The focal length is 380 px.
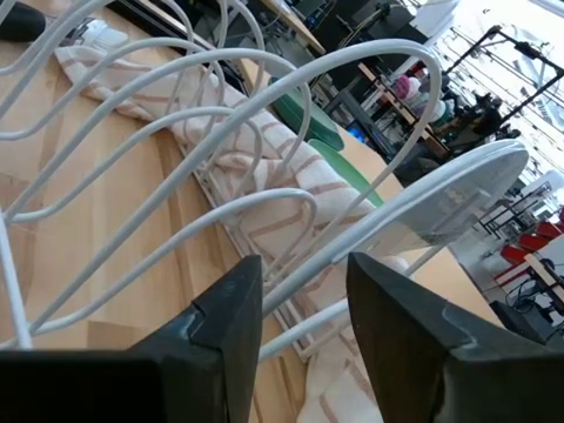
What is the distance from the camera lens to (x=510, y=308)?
2.387 metres

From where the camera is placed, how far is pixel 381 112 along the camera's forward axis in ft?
11.527

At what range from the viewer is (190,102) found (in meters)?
0.425

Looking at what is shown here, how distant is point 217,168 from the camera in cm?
38.3

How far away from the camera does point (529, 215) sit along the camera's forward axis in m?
4.731

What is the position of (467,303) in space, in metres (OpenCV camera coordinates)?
(0.434, 0.217, 0.923)

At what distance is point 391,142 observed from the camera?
317.7 centimetres

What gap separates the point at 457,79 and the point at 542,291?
2.168m

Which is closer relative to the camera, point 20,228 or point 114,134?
point 20,228

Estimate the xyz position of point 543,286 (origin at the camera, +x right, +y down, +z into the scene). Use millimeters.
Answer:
(1559, 446, 2362)

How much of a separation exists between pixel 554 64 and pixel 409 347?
3836 mm

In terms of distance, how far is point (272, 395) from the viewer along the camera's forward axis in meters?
0.309

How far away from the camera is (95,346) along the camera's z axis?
0.233 meters

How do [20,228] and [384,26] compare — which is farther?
[384,26]

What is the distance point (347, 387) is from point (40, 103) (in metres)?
0.355

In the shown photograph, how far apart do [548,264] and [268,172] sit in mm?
2776

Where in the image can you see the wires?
(240, 205)

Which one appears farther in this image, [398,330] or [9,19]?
[9,19]
